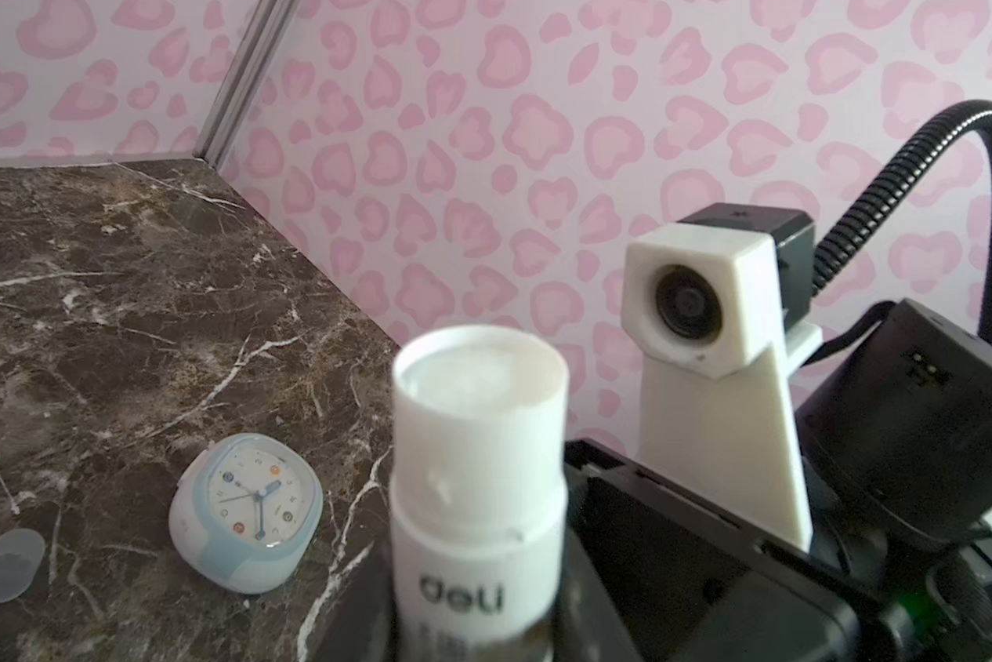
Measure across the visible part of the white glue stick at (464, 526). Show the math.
Actual span ~ 2.3 cm
Edge pixels: (391, 526), (563, 527)
Span in pixels = sqrt((563 - 391)**2 + (527 - 526)**2) = 172 px
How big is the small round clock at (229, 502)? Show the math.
Actual span ~ 9.6 cm
Edge pixels: (182, 477), (306, 544)
Span in pixels = sqrt((306 - 182)**2 + (544 - 477)**2) = 141 px
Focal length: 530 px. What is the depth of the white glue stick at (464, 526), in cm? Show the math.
Distance from the camera = focal length * actual span / span in pixels = 530 * 2.3 / 172 = 7.1 cm
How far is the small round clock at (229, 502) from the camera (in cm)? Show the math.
Distance from the camera = focal length * actual span / span in pixels = 530 * 9.6 / 141 = 36.1 cm
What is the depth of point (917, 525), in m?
0.17
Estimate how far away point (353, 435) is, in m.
0.53
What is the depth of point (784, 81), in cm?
57.7
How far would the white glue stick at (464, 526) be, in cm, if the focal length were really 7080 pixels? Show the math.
Distance from the camera = focal length * actual span / span in pixels = 7080 * 2.3 / 172 = 94.7 cm
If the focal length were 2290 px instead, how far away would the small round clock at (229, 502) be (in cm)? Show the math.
Distance from the camera = focal length * actual span / span in pixels = 2290 * 9.6 / 141 = 155.9 cm
